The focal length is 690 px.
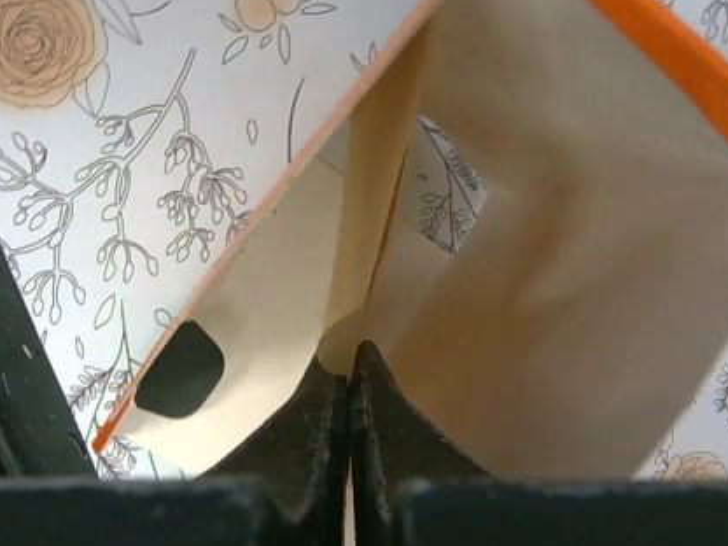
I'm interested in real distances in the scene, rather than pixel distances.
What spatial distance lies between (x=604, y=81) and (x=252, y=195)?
132 mm

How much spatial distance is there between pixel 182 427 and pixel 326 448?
13.2 cm

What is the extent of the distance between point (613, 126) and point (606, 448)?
0.159 ft

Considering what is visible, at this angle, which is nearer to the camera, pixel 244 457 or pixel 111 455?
pixel 244 457

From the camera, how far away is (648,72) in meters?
0.081

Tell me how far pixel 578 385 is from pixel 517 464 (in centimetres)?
2.0

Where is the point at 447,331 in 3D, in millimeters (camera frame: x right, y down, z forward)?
(24, 17, 196)

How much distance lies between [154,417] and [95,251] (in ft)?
0.173

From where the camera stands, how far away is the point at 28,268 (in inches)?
7.86

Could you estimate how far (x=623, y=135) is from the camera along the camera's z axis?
10.1 cm

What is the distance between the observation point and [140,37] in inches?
7.78

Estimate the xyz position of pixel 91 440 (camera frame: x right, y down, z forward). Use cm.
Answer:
(-8.3, 5.1, 20.7)

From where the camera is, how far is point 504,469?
0.125 m

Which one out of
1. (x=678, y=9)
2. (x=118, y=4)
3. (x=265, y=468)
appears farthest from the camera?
(x=678, y=9)

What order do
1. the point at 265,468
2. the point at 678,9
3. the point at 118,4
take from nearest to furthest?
the point at 265,468 → the point at 118,4 → the point at 678,9

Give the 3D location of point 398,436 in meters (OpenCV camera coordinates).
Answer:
(0.005, 0.022, 0.093)

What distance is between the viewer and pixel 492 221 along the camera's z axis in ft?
0.664

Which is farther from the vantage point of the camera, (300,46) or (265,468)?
(300,46)

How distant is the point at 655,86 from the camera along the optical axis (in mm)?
83

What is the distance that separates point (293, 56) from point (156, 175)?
0.054 meters

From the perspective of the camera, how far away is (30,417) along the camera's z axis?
20.6 centimetres

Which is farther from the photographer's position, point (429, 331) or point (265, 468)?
point (429, 331)

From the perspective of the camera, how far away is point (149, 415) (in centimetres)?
20.5
